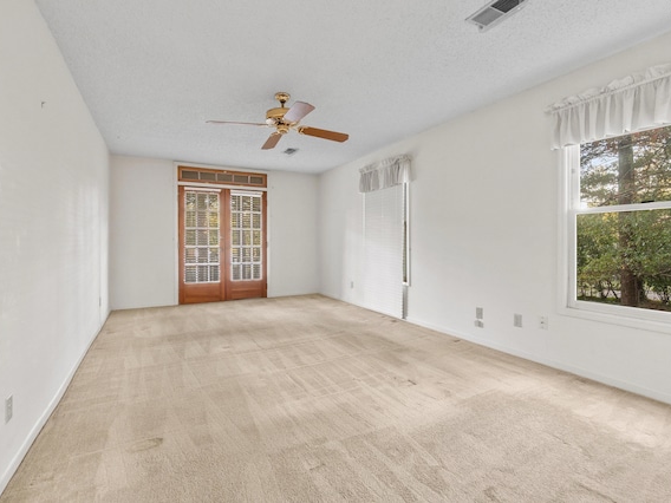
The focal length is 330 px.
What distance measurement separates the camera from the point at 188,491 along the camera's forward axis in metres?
1.54

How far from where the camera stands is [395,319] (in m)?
4.95

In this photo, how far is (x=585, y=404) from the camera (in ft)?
8.01

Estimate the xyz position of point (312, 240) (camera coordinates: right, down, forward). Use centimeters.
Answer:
(-52, -24, 732)

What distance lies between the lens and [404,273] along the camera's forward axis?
15.9ft

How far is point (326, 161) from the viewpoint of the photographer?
6065 millimetres

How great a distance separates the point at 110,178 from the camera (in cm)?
542

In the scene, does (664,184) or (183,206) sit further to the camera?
(183,206)

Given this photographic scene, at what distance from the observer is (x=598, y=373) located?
112 inches

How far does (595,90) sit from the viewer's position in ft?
9.20

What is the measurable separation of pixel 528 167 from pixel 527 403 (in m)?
2.16

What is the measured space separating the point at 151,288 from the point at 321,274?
3.30 metres

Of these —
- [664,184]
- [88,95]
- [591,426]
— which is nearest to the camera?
[591,426]

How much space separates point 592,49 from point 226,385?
12.8 ft

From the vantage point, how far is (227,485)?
62.3 inches

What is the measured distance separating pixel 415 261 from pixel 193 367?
10.1 ft

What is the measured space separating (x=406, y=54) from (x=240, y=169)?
4.56 metres

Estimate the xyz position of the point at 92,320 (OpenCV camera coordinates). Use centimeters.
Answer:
(-280, 80, 375)

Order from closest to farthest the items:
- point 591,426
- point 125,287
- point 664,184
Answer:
point 591,426 < point 664,184 < point 125,287

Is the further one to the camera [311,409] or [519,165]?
[519,165]

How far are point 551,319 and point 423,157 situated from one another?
250cm

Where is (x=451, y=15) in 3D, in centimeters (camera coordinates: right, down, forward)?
(75, -154, 221)

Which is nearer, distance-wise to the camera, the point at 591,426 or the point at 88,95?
the point at 591,426
